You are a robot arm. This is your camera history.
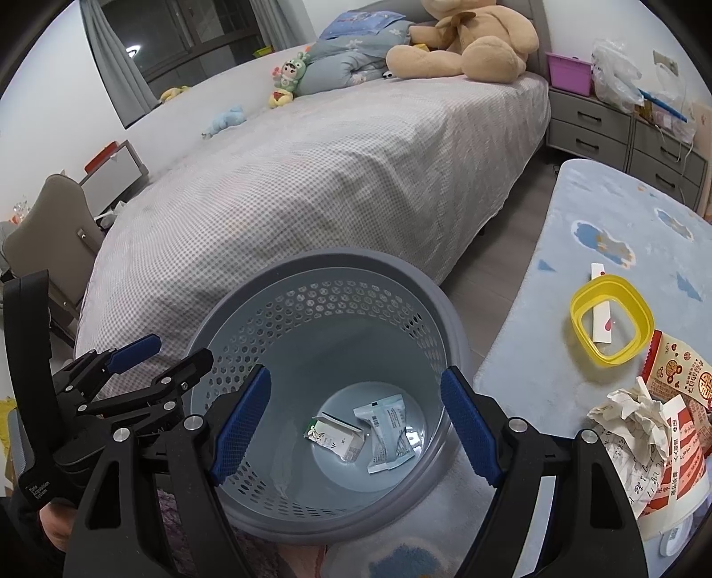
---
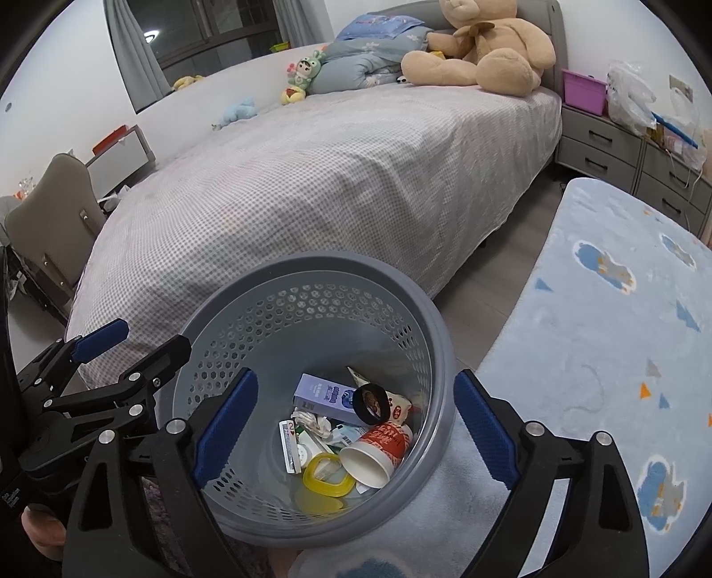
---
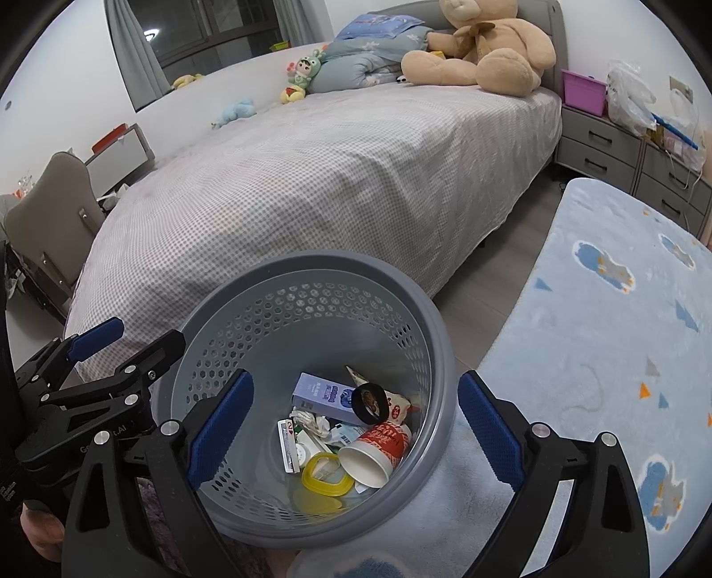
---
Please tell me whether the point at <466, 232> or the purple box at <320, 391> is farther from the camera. the point at <466, 232>
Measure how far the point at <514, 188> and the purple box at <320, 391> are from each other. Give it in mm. approximately 824 mm
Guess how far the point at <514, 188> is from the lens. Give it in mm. approximately 726 mm
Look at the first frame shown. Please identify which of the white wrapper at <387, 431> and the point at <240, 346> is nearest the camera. the point at <240, 346>
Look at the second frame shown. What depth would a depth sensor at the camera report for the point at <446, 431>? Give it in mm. approximately 142 mm
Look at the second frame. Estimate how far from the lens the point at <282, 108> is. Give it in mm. approximately 1057 mm
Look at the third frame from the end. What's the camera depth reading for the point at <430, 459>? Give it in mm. approximately 131 mm
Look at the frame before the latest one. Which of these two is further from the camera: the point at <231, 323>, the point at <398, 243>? the point at <398, 243>
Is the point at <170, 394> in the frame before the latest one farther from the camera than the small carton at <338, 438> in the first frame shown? no
